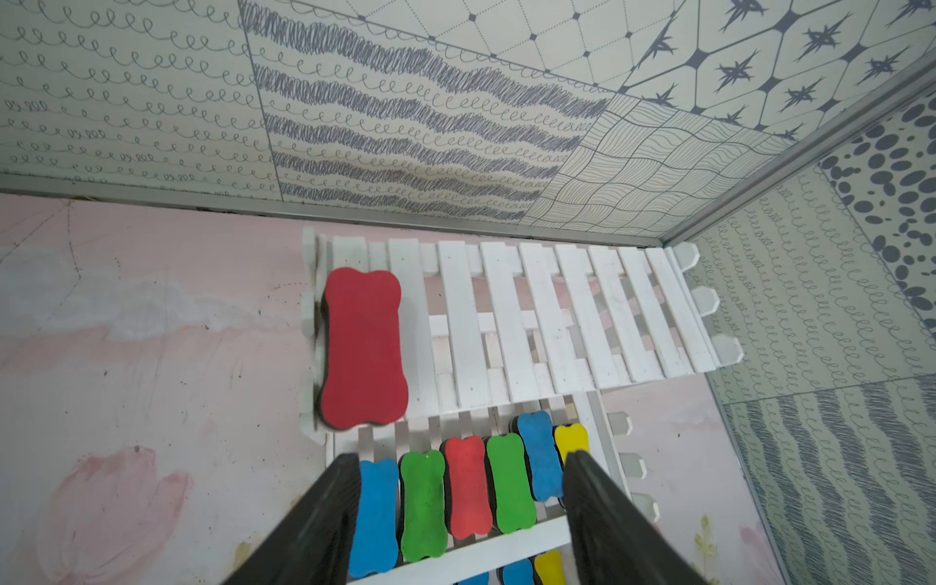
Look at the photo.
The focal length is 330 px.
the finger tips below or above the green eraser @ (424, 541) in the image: above
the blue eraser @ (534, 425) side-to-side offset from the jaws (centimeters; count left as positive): -7
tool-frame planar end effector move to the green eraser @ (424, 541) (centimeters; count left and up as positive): [3, -19]
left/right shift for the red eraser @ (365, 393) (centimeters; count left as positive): 4
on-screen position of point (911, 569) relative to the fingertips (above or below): below
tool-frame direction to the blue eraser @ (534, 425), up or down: down
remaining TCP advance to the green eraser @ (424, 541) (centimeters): 8
